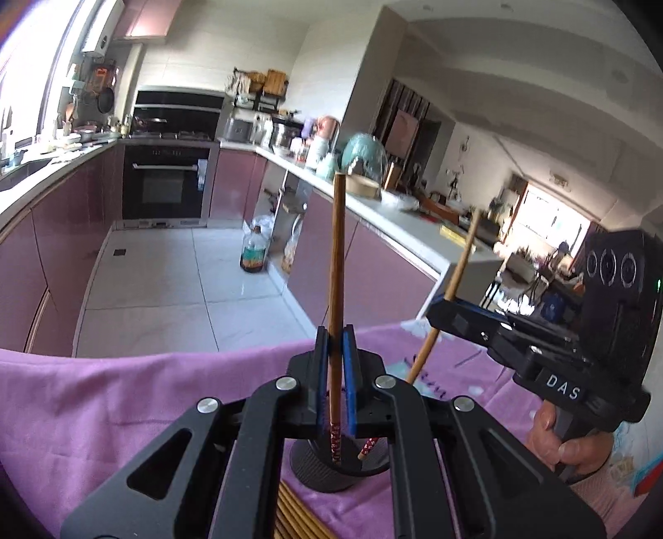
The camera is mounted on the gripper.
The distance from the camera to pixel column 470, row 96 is 2.42 m.
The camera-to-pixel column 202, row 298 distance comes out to 1.37 m.
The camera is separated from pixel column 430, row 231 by 0.96 m.
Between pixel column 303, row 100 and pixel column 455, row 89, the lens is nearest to pixel column 303, row 100.
